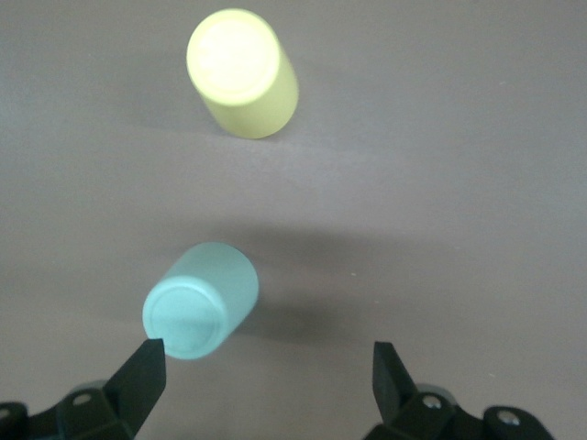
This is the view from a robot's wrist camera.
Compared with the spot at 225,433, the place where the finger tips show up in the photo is higher.
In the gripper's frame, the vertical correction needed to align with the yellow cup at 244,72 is 143 mm up.
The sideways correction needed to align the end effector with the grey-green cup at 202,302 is 47 mm to the left.
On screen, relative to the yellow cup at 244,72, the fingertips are lower.
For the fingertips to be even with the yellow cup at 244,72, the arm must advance 66 mm.
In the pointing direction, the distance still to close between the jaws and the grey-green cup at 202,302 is 59 mm.
